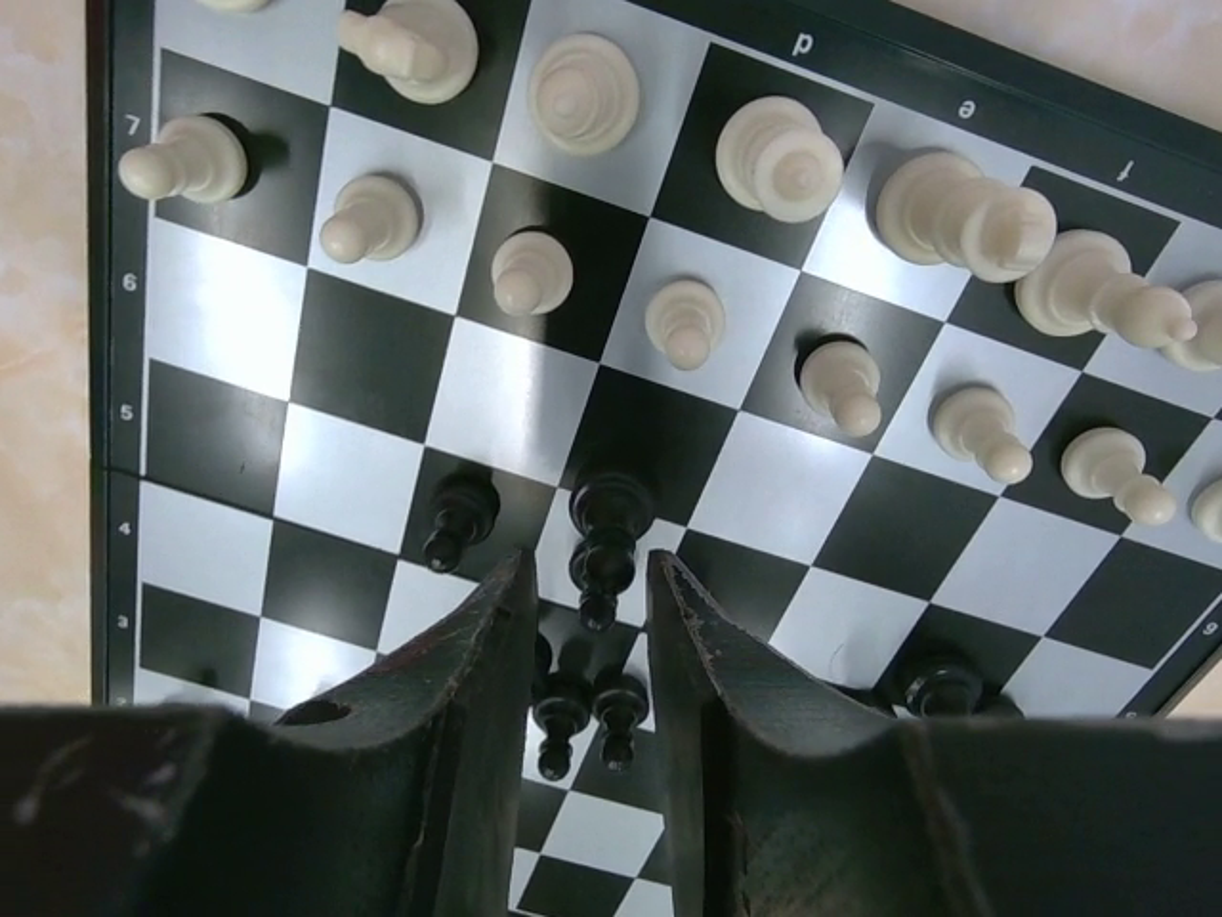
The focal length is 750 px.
1. From the viewpoint of someone looking back toward the camera, is the small cream pawn at (842, 377) left of the white pawn at (1104, 459)?
no
2. Would the left arm have the shorter reach to the board at (291, 396), if arms stood at the photo's left and right edges?
yes
3. To carry the white pawn at (1104, 459) over to the small cream pawn at (842, 377), should the arm head toward the left side of the frame?
yes
4. To move the board at (291, 396) toward the middle of the image, do I slide it left or right?
right
